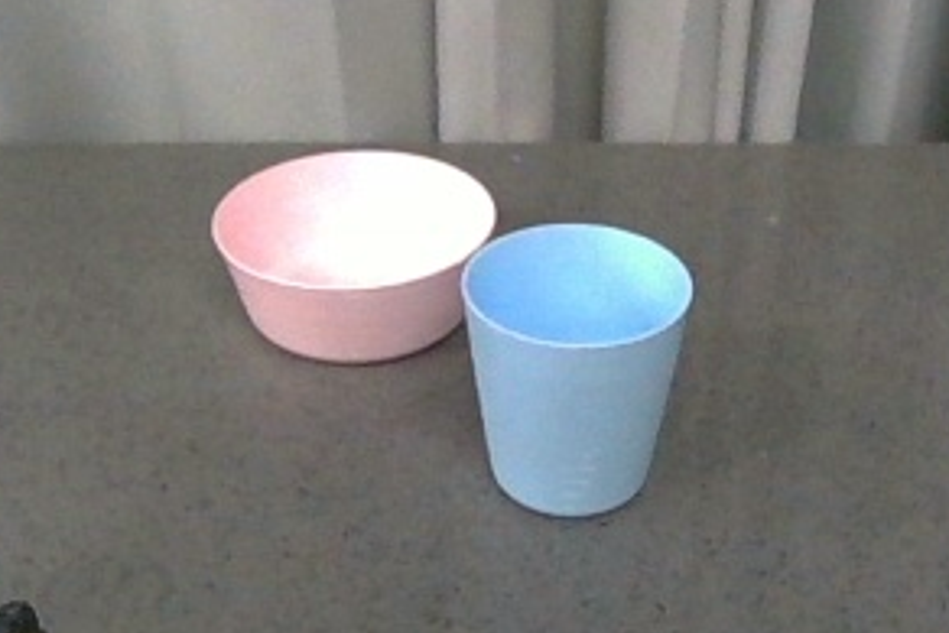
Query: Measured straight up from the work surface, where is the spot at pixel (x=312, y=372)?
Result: Measured up from the work surface, the spot at pixel (x=312, y=372) is at 0.0 centimetres.
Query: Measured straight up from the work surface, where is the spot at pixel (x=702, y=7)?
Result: Measured up from the work surface, the spot at pixel (x=702, y=7) is at 8.4 centimetres.
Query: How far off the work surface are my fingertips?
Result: The fingertips are 23.4 centimetres off the work surface.
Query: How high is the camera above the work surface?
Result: The lens's height over the work surface is 30.8 centimetres.
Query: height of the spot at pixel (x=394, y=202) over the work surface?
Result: Measured up from the work surface, the spot at pixel (x=394, y=202) is at 2.7 centimetres.
